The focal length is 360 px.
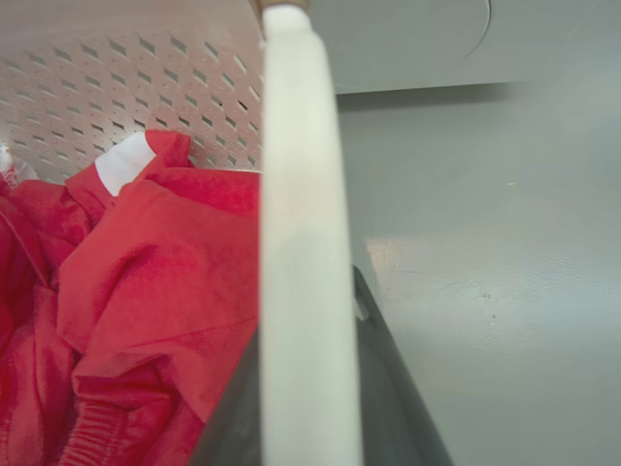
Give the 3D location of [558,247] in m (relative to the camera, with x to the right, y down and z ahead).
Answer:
(0.127, 0.007, 0.174)

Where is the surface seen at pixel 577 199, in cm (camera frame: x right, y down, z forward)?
(13.8, -1.7, 17.7)

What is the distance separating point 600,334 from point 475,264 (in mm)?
67

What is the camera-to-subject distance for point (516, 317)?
0.563 feet

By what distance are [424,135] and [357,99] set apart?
47mm

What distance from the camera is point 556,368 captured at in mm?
161

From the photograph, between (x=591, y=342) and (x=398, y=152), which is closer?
(x=591, y=342)

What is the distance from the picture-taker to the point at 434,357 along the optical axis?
7.04 inches

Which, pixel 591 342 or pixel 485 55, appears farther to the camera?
pixel 485 55

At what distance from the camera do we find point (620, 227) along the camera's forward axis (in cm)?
16.8

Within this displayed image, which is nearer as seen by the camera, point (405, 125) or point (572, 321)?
point (572, 321)

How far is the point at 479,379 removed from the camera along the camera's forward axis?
0.17 m

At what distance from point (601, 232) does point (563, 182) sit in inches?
1.25

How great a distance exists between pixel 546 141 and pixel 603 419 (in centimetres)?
14.3

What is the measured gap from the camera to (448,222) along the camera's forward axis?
0.633 ft

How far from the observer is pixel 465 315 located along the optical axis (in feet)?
0.59

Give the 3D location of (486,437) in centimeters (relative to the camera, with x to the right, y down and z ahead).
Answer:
(8.7, 10.1, 16.2)

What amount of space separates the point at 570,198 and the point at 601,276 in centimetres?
4.2

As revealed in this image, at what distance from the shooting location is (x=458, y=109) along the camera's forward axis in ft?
0.67

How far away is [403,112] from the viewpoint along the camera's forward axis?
213 millimetres

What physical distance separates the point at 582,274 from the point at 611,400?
0.06 meters
